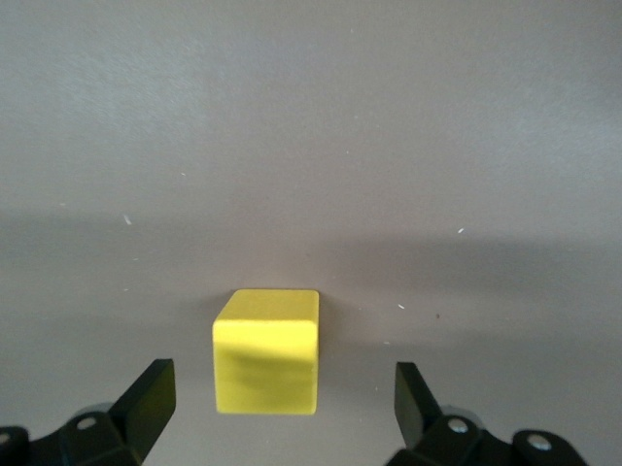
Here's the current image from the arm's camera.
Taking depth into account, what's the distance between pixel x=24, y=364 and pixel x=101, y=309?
~67 millimetres.
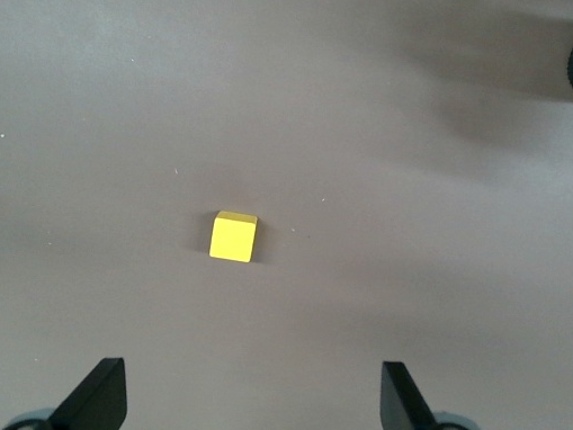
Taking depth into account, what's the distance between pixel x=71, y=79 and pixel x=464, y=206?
~527 millimetres.
